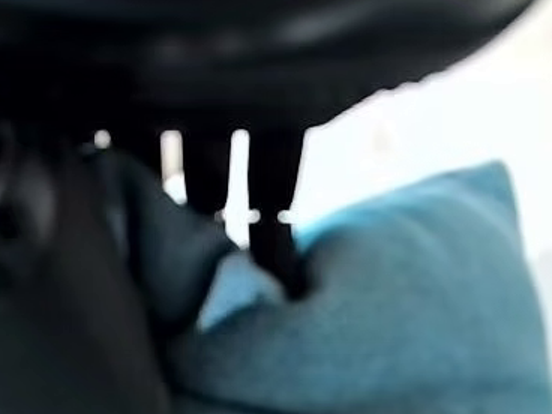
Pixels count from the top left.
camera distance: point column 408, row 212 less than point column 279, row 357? no
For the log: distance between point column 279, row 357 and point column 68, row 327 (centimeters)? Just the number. 4.6
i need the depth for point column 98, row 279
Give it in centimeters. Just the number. 6.9
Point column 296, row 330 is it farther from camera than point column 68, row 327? yes
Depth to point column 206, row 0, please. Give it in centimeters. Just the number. 5.2
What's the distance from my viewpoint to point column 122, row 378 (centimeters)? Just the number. 7.4
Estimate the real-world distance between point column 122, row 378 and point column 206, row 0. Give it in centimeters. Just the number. 6.1
